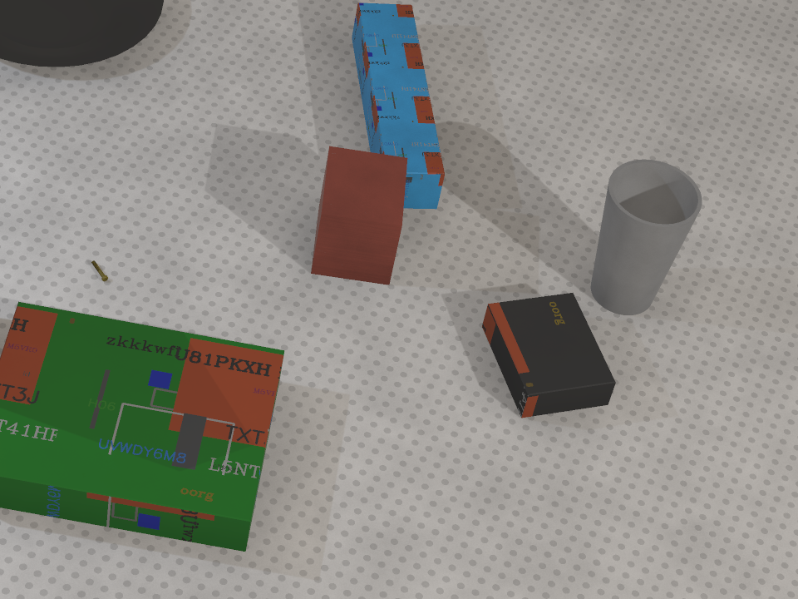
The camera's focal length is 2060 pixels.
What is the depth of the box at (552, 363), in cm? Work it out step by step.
Physical size: about 9.4 cm
Edges: (524, 299), (572, 409)
Size in the image = sqrt((572 - 524)^2 + (409 - 299)^2) = 120 px
Depth = focal length * physical size / size in the image = 2060 * 9.4 / 120 = 161.4 cm
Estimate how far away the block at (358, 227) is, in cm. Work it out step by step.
Physical size: about 9.6 cm
Edges: (351, 278), (369, 152)
Size in the image = sqrt((369 - 351)^2 + (278 - 152)^2) = 127 px
Depth = focal length * physical size / size in the image = 2060 * 9.6 / 127 = 155.7 cm
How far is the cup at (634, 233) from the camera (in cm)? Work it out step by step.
Physical size: about 12.0 cm
Edges: (599, 304), (669, 165)
Size in the image = sqrt((669 - 599)^2 + (304 - 165)^2) = 156 px
Depth = focal length * physical size / size in the image = 2060 * 12.0 / 156 = 158.5 cm
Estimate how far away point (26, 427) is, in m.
1.380
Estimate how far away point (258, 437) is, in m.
1.404
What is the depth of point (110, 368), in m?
1.425
